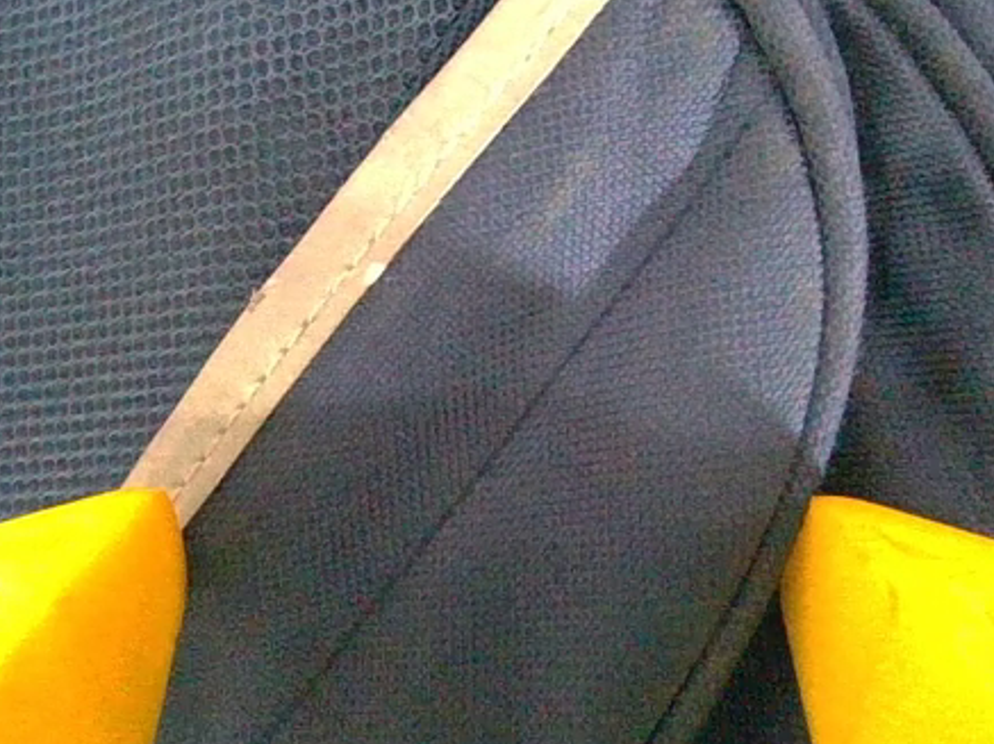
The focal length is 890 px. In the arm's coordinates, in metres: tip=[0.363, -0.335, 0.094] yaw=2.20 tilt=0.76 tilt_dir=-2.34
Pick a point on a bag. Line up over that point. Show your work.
Bag: at (776, 210)
Where the gripper would land: (481, 542)
Gap right in the picture ≈ 0.032 m
Gap up in the picture ≈ 0.034 m
Picture right, in the arm's axes = (cos(yaw), sin(yaw)) = (cos(2.20), sin(2.20)) = (-0.589, 0.808)
Picture up, in the arm's axes = (-sin(yaw), cos(yaw)) = (-0.808, -0.589)
Move = gap right · picture right + gap up · picture up = 0.032 · (-0.589, 0.808) + 0.034 · (-0.808, -0.589) = (-0.046, 0.006) m
Goal = tip + move = (0.363, -0.335) + (-0.046, 0.006) = (0.317, -0.329) m
Length of the move = √((-0.046)² + 0.006²) = 0.046 m
Lined up before moving (within 0.02 m)? 0.046 ≥ 0.02, so no
